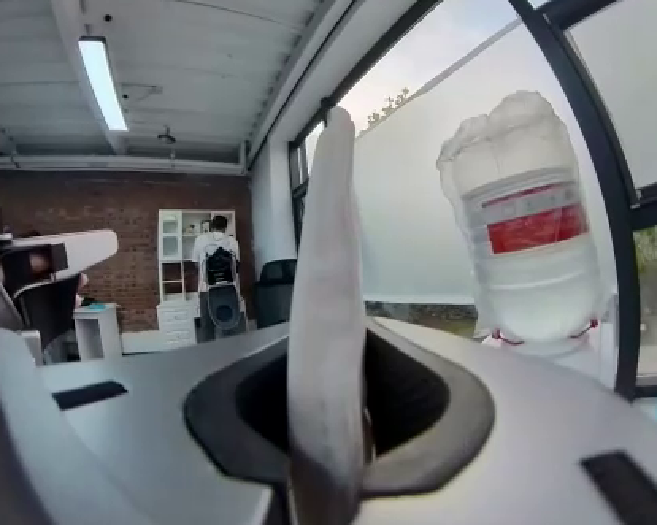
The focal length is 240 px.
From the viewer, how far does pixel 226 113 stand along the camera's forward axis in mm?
2294

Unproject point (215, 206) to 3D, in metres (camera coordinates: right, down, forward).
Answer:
(-1.645, -0.738, 3.209)

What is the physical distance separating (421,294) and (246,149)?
10.165ft

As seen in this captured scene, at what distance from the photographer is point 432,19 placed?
33.59 inches

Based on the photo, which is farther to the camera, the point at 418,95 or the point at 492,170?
the point at 418,95

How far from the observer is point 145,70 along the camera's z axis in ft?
4.541

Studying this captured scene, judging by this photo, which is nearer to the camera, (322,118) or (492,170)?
(492,170)

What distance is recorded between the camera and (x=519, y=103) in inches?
11.03

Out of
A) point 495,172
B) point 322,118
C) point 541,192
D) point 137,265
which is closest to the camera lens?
point 541,192

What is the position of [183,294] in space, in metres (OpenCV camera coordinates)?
(-1.796, 0.459, 2.821)

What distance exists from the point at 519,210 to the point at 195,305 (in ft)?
9.693

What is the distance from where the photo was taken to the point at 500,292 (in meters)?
0.385

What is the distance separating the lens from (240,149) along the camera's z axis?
10.275ft

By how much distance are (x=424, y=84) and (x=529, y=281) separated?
1301 mm

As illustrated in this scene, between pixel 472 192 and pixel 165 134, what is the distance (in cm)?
283.5

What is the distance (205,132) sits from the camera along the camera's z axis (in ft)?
8.628

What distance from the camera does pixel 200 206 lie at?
3107 mm
